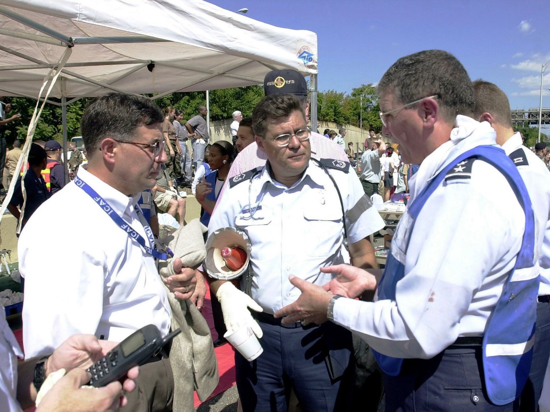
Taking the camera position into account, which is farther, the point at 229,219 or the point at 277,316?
the point at 229,219

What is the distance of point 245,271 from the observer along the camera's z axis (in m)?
2.14

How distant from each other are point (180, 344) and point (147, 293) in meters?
0.48

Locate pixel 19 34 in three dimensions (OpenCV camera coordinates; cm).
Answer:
(-173, -117, 285)

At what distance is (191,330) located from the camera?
2149 mm

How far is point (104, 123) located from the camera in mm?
1826

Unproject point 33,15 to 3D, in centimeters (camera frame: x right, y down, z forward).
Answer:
(-194, -153, 337)

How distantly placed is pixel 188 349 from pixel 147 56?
3856mm

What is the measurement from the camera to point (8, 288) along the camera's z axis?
529 cm

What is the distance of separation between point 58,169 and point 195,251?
5.11 meters

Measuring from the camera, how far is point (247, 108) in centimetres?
2928

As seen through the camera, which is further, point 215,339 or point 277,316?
point 215,339

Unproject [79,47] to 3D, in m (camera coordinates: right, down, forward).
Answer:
(-2.18, -1.77, 4.66)

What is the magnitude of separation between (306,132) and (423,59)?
0.81 meters

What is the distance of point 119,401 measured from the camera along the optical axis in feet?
3.86

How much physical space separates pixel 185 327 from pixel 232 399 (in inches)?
64.3

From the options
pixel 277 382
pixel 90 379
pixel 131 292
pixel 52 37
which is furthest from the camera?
pixel 52 37

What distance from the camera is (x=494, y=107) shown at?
2.73 m

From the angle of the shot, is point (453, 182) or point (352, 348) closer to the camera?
point (453, 182)

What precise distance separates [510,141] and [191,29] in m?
2.29

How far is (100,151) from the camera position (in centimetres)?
181

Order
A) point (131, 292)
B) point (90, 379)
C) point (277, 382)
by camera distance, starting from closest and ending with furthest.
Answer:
point (90, 379) → point (131, 292) → point (277, 382)

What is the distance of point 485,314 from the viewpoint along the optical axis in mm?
1317
